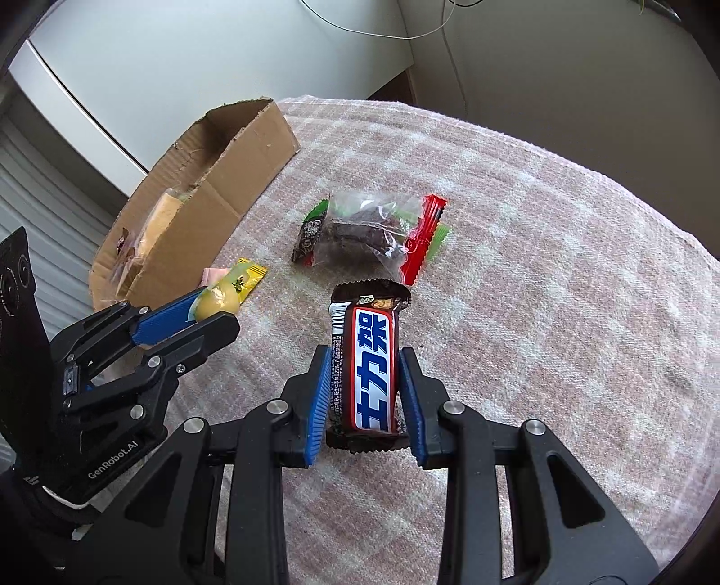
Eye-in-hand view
1. In this picture, how far from the camera is the point at (x=225, y=108) (millimetres)?
250
2. Is the point at (x=475, y=416) nearer than 100mm to the camera or not? Reply YES or NO.
YES
3. If you measured from the camera, would the point at (x=308, y=389) or the point at (x=507, y=109) be closer?
point at (x=308, y=389)
4. Estimate the camera's range to the point at (x=291, y=327). [millimetres]
173
5. What's the distance to the point at (x=184, y=194) from the camera position (millimetres)?
295
6. Find the depth of the point at (x=219, y=114). [millimetres]
264
